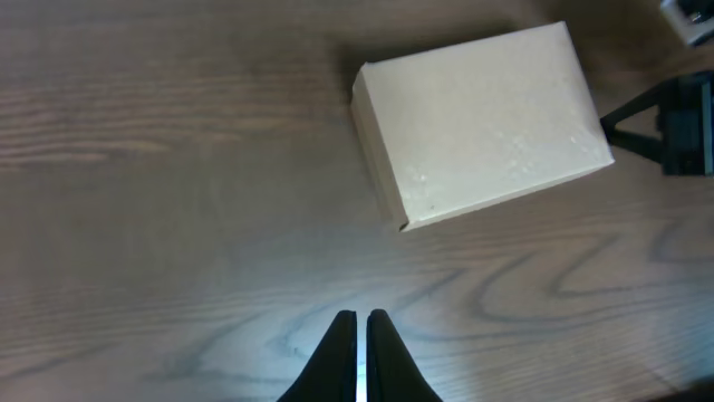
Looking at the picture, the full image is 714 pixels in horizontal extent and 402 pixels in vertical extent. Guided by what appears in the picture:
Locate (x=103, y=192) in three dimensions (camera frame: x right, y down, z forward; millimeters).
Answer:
(-255, -9, 357)

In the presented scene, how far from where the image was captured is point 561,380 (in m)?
0.397

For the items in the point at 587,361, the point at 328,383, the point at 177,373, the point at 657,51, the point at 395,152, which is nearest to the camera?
the point at 328,383

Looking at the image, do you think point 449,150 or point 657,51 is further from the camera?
point 657,51

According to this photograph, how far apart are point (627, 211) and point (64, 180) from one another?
61.4cm

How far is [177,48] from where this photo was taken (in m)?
0.378

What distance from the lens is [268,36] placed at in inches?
15.40

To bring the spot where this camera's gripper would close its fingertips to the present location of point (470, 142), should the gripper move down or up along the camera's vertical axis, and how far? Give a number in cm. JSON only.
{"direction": "up", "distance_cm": 8.3}

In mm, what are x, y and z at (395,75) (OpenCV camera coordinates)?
(29, -104, 297)

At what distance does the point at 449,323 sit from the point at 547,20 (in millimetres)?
378

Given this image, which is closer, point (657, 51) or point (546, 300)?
point (546, 300)

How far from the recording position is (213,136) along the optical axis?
0.375 metres

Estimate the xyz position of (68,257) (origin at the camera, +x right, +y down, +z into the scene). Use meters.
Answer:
(-0.283, 0.054, 0.348)

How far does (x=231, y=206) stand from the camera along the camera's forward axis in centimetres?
37.1

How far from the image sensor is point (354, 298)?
0.378 metres

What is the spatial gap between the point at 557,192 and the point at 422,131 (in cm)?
22.1

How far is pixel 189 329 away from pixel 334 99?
0.279 metres

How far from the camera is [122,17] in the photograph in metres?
0.374

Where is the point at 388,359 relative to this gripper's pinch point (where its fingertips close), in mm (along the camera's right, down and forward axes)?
(6, -5, -29)

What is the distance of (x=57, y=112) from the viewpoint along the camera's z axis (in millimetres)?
358

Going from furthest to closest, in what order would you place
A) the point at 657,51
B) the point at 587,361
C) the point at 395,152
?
the point at 657,51, the point at 587,361, the point at 395,152

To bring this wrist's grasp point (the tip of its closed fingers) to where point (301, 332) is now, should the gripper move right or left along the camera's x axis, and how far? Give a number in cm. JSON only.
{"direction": "left", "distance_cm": 5.8}

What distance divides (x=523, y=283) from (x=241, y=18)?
424 millimetres

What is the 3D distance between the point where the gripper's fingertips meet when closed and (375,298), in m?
0.294

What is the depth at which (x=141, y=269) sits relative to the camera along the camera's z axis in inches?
13.98

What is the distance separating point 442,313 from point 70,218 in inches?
15.26

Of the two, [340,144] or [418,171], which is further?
[340,144]
